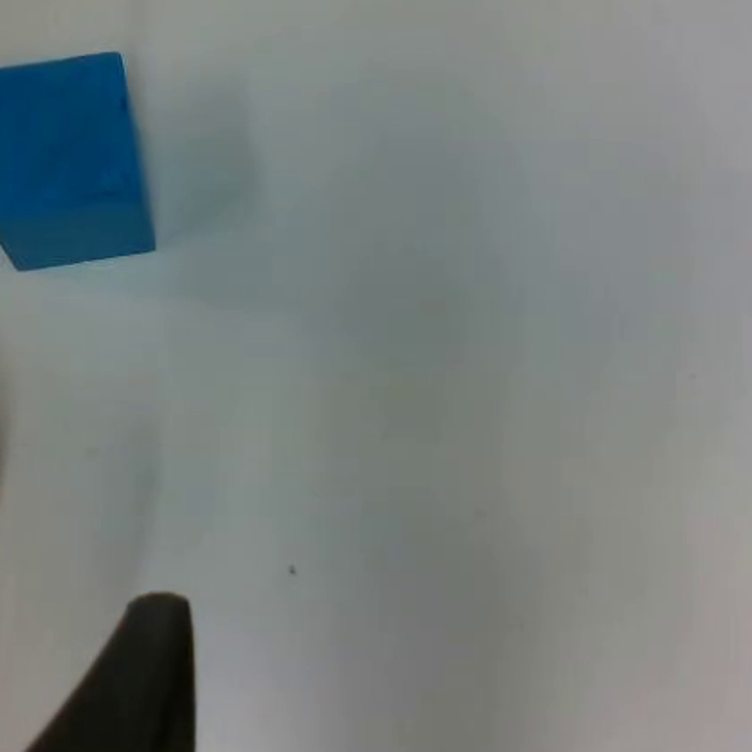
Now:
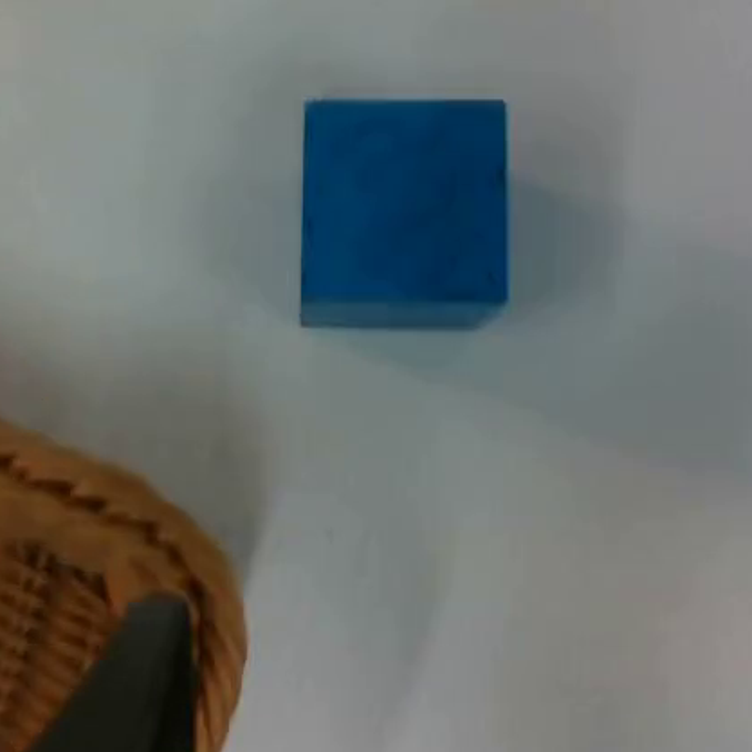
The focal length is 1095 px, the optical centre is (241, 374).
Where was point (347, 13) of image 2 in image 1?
[20, 37]
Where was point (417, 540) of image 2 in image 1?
[135, 416]
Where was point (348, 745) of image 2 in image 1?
[103, 589]
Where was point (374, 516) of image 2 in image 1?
[98, 405]
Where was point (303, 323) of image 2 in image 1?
[17, 267]
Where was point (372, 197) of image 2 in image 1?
[27, 135]
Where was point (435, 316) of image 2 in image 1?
[105, 228]
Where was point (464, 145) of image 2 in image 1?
[91, 88]
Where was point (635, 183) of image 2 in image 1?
[258, 122]
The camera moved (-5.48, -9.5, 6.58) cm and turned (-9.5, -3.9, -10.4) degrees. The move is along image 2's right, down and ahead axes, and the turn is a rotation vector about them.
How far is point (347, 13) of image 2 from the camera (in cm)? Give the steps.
Same point in image 1: (20, 37)
Lens distortion: small
Corrected for the turn = (20, 37) rotated by (9.5, 3.9, 10.4) degrees = (169, -200)
Parallax in y = -200 - 13 = -213 px
Pixels from centre = -200 - 374 = -574 px
Depth = (focal length * move down - pixels from centre * move ahead) / parallax = (1095 * (-9.5) - (-574) * 6.58) / (-213) = (-10402.5 - (-3776.92)) / (-213) = -6625.58 / (-213) = 31.1 cm
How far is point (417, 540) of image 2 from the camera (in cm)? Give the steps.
Same point in image 1: (135, 416)
Lens distortion: small
Corrected for the turn = (135, 416) rotated by (9.5, 3.9, 10.4) degrees = (220, 222)
Parallax in y = 222 - 540 = -318 px
Pixels from centre = 222 - 374 = -152 px
Depth = (focal length * move down - pixels from centre * move ahead) / parallax = (1095 * (-9.5) - (-152) * 6.58) / (-318) = (-10402.5 - (-1000.16)) / (-318) = -9402.34 / (-318) = 29.6 cm
